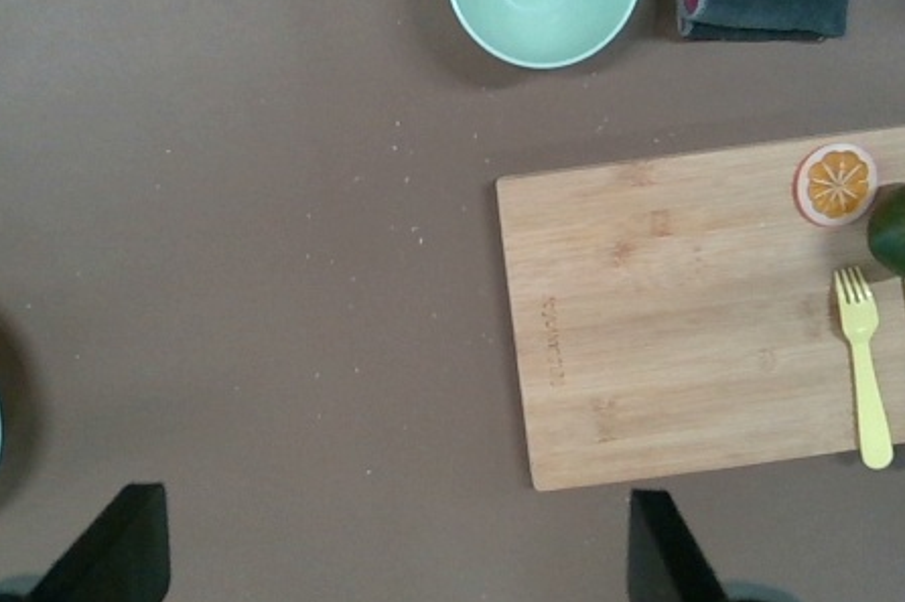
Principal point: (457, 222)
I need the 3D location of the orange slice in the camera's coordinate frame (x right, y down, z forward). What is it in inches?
(10.4, -1.2, 21.2)
